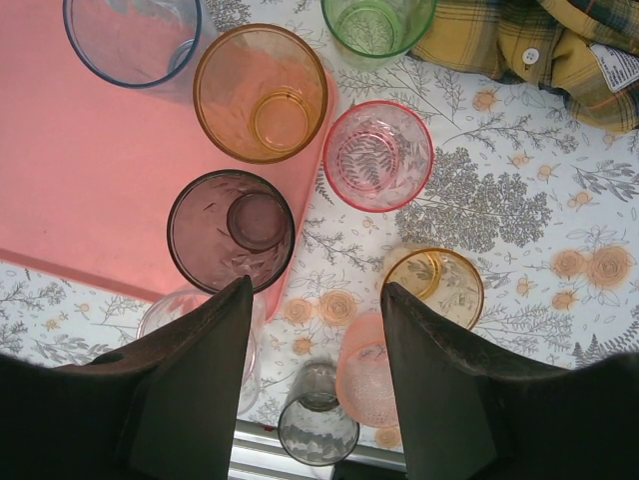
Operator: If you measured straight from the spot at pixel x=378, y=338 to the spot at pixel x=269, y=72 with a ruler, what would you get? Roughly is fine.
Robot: Approx. 23 cm
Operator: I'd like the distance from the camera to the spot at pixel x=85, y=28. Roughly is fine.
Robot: Approx. 24 cm
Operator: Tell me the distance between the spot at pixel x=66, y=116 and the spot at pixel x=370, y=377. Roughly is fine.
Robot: Approx. 38 cm
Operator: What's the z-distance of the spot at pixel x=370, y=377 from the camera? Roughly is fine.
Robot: Approx. 34 cm
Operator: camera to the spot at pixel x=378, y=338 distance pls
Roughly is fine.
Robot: Approx. 32 cm
